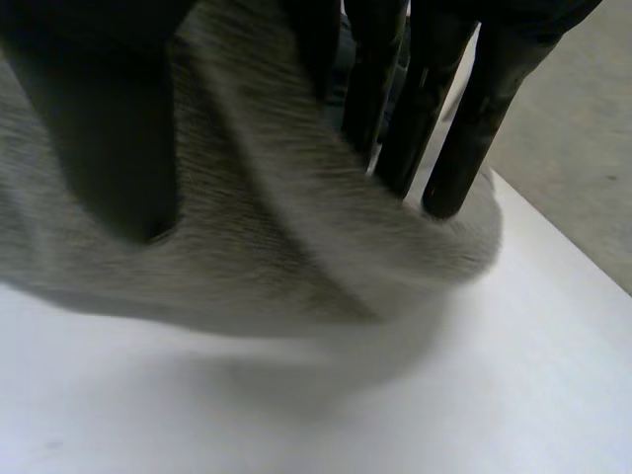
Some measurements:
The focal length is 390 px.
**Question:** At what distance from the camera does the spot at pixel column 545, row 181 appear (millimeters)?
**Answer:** Roughly 627 millimeters from the viewpoint.

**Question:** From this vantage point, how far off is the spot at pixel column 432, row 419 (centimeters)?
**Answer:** Depth: 21.1 centimeters.

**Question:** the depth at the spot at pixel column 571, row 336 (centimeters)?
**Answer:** I'd estimate 35.1 centimeters.

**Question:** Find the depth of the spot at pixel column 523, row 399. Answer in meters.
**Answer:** 0.254 meters.

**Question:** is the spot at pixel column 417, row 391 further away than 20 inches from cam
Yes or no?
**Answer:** No.

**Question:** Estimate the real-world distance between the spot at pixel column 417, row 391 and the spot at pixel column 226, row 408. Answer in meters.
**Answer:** Approximately 0.111 meters.

